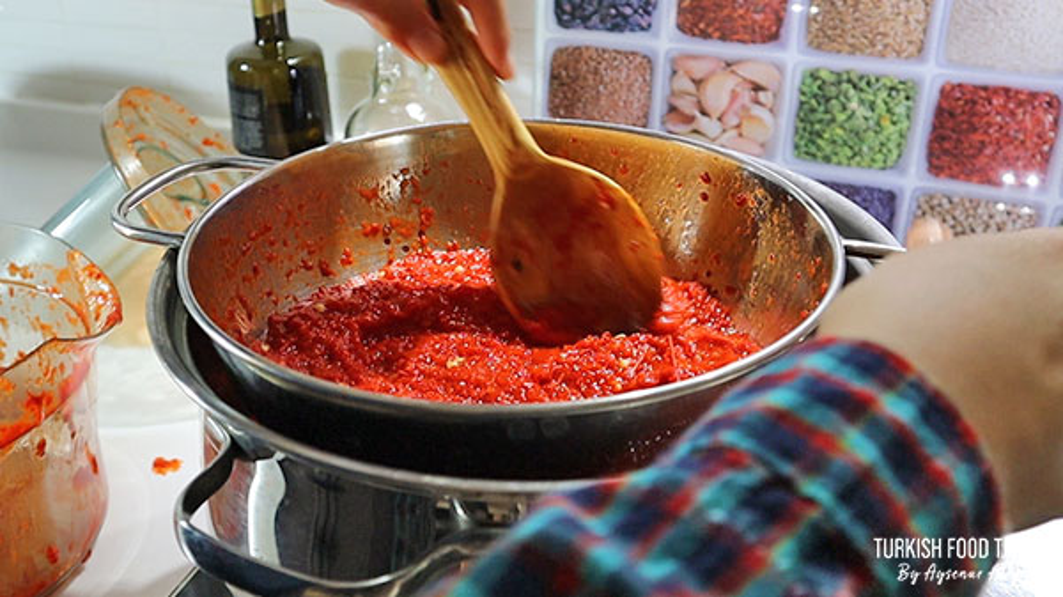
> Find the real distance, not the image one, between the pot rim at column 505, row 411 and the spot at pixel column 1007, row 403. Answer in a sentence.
distance from the pot rim at column 505, row 411 to the spot at pixel column 1007, row 403 is roughly 19.2 centimeters
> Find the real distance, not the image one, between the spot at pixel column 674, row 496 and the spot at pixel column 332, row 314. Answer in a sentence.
distance from the spot at pixel column 674, row 496 to the spot at pixel column 332, row 314 is roughly 34.7 centimeters
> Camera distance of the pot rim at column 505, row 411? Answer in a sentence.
In camera coordinates, the pot rim at column 505, row 411 has a depth of 60.1 centimeters.
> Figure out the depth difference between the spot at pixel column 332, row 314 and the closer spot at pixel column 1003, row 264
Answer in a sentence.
The offset in depth of the spot at pixel column 332, row 314 relative to the spot at pixel column 1003, row 264 is 26.7 centimeters.
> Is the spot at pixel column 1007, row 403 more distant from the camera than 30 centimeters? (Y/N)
Y.
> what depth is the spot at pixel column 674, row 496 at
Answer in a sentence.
The estimated depth of the spot at pixel column 674, row 496 from the camera is 49.8 centimeters.
